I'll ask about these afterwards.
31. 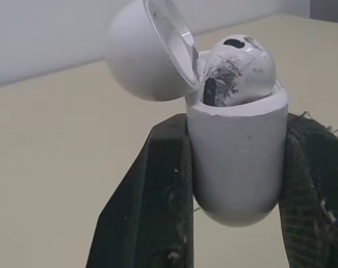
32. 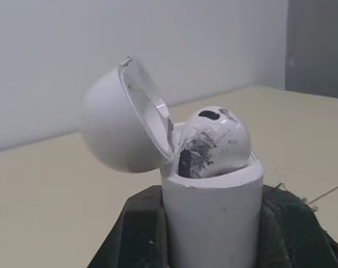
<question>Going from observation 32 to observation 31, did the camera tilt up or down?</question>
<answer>Down.</answer>
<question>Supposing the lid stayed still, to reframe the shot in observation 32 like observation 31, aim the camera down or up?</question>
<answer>Down.</answer>
